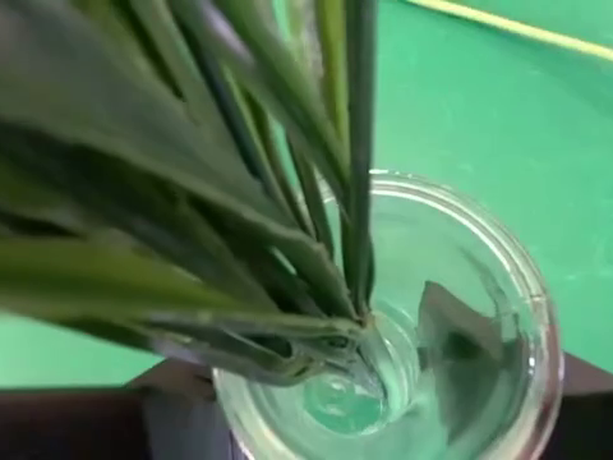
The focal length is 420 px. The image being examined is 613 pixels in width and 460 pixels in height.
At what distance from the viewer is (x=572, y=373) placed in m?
0.060

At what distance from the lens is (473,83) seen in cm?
22.3

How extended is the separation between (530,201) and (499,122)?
0.149ft

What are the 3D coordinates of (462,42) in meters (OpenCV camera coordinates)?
(0.088, -0.105, 0.229)

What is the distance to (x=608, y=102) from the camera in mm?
215

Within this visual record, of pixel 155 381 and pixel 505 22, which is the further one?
pixel 505 22

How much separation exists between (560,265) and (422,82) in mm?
119

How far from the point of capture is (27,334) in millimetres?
210

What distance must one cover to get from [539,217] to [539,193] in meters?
0.013

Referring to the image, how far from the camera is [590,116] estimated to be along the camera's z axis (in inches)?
8.44

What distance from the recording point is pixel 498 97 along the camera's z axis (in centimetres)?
22.0

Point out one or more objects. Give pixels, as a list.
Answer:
- clear glass vase (443, 345)

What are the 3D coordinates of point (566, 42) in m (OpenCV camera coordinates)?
(0.144, -0.103, 0.223)

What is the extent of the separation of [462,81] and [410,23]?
46 mm

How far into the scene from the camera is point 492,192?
0.209 m

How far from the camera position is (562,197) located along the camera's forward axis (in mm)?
206

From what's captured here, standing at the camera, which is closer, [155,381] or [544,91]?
[155,381]
